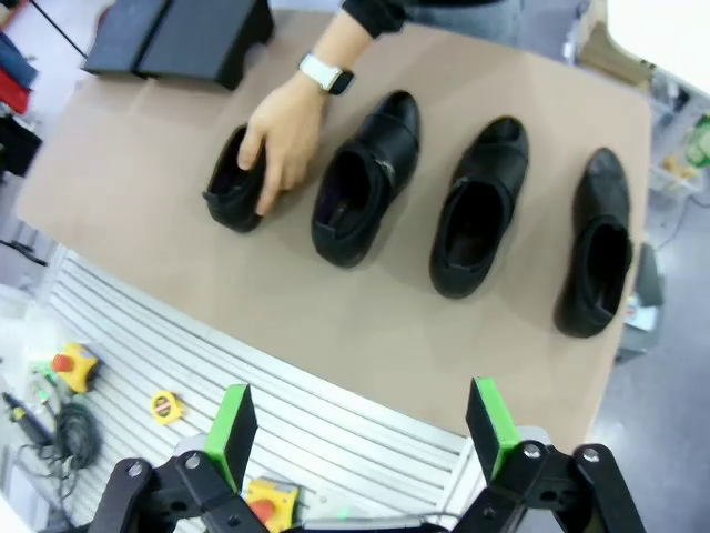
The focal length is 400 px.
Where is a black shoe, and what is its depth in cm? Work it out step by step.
Location: (371, 169)
Edges: (333, 157), (398, 194)
Apparent span = sqrt((398 - 333)^2 + (194 - 157)^2) = 75 px
True span: about 9.1 cm
Distance = focal length * true span / apparent span = 400 * 9.1 / 75 = 48.5 cm
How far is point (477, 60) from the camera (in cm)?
56.9
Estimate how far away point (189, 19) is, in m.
0.60
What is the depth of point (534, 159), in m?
0.52
